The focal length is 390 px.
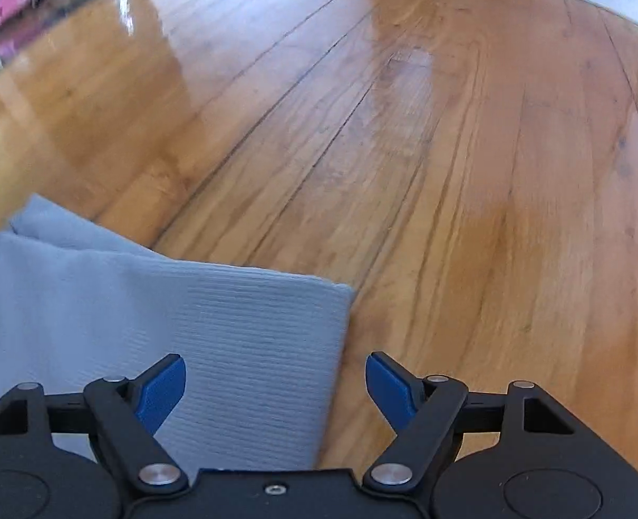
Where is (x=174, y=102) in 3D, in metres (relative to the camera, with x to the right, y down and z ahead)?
(-0.133, -0.150, 0.337)

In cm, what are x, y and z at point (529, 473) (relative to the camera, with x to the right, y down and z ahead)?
(3.7, 3.5, 5.3)

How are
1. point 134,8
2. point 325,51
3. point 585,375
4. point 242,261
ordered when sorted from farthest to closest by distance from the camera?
point 134,8 → point 325,51 → point 242,261 → point 585,375

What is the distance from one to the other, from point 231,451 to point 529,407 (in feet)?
0.41

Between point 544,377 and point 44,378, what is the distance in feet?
0.87

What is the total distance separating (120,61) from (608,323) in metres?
0.58

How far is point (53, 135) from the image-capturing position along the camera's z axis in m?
0.35

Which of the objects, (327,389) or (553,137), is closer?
(327,389)

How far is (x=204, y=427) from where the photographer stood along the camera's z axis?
0.16 meters

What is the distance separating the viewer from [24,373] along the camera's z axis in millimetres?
179

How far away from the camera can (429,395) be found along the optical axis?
0.09 meters

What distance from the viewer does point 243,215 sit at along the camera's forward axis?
9.50 inches

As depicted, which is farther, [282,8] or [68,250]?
[282,8]

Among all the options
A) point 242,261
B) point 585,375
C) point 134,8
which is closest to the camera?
point 585,375

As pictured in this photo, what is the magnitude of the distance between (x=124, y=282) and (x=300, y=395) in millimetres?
119

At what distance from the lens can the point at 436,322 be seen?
187mm

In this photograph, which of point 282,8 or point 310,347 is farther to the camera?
point 282,8

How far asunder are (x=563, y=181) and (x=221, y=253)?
231 mm

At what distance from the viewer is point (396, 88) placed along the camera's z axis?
11.96 inches

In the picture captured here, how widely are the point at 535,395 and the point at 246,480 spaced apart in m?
0.07

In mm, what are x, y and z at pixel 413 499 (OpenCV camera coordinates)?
(16, 37, 53)

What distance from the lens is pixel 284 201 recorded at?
0.24m

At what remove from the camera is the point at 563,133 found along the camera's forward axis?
25.7 centimetres
